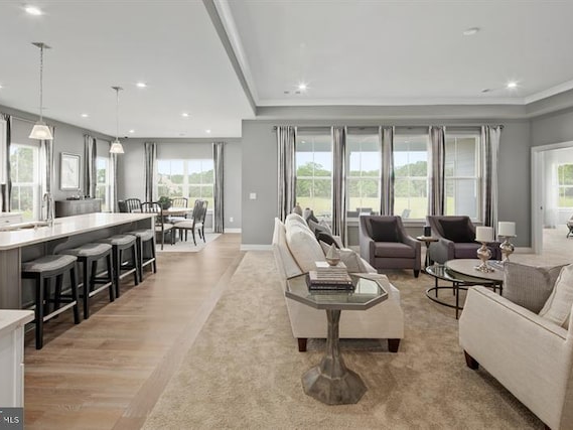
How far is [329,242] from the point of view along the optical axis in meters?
3.61

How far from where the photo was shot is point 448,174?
7164 millimetres

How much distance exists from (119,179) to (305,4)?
836 cm

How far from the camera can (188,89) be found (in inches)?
193

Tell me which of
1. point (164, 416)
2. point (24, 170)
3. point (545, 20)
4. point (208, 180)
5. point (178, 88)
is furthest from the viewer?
point (208, 180)

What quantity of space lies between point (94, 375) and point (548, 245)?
31.0 ft

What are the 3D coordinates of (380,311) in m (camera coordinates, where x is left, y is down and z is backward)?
(-0.69, 0.71, -2.53)

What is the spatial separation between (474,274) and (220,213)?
24.2ft

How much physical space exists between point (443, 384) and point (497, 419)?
0.35 metres

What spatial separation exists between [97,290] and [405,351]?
10.2 feet

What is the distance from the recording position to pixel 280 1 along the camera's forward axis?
309 cm

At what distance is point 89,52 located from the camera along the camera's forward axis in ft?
11.6

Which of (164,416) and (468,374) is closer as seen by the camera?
(164,416)

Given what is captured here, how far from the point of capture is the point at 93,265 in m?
3.77

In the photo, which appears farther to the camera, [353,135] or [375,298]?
[353,135]

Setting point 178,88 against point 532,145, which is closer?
point 178,88

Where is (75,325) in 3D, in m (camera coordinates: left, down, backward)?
(1.93, 1.01, -3.04)

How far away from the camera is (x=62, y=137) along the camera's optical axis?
7.39 metres

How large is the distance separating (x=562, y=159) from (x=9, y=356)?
13.5 metres

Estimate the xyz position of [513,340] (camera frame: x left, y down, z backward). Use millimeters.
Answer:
(-1186, 660, -1822)

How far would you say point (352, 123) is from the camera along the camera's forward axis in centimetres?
698

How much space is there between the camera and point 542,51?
4.31 metres

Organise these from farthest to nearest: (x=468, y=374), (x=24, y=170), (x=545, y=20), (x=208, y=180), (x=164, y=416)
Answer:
(x=208, y=180) → (x=24, y=170) → (x=545, y=20) → (x=468, y=374) → (x=164, y=416)
